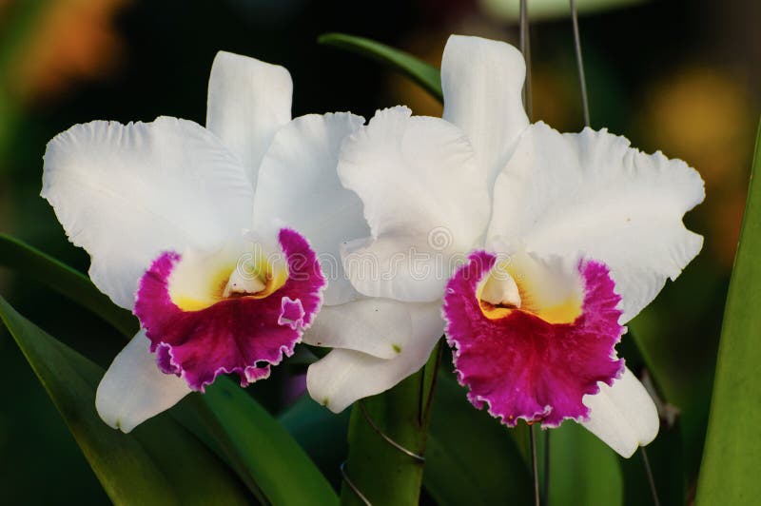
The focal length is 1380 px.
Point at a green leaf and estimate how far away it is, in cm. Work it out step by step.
Location: (389, 60)
Opposite edges: (325, 33), (440, 83)
Size in pixels = √((440 − 325)² + (83 − 33)²) = 125 px
True size ≈ 5.6 cm
Depth = focal length × true size ÷ size in pixels = 1380 × 5.6 ÷ 125 = 61.8 cm
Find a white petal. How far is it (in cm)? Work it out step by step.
Location: (143, 195)
Opposite edges: (42, 195), (251, 189)
Size in pixels = √((251 − 42)² + (195 − 189)²) = 209 px
True size ≈ 8.0 cm
Depth = focal length × true size ÷ size in pixels = 1380 × 8.0 ÷ 209 = 52.8 cm
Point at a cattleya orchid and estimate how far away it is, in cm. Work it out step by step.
Location: (514, 250)
Opposite edges: (402, 107), (648, 441)
Size in pixels = √((648 − 402)² + (441 − 107)²) = 415 px
True size ≈ 15.7 cm
Depth = focal length × true size ÷ size in pixels = 1380 × 15.7 ÷ 415 = 52.2 cm
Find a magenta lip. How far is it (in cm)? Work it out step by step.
Location: (230, 321)
Opposite edges: (150, 344), (321, 295)
Size in pixels = √((321 − 150)² + (344 − 295)²) = 178 px
True size ≈ 6.4 cm
Depth = focal length × true size ÷ size in pixels = 1380 × 6.4 ÷ 178 = 49.6 cm
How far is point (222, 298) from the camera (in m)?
0.521
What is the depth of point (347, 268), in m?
0.507
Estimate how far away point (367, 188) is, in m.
0.499
